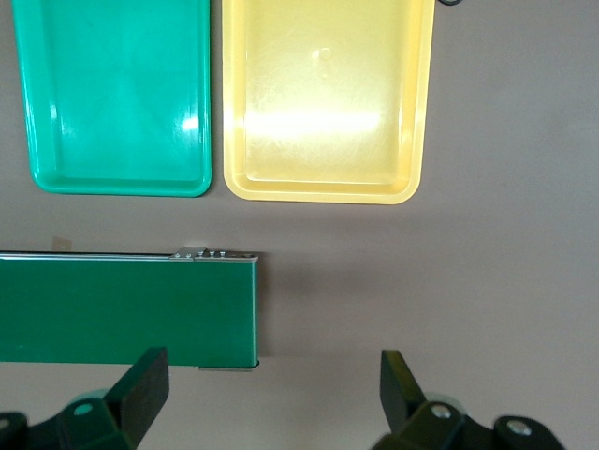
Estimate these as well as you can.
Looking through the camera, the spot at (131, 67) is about 19.4 in away.
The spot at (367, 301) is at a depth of 21.5 in.
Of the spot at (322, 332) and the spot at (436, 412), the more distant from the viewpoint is the spot at (322, 332).
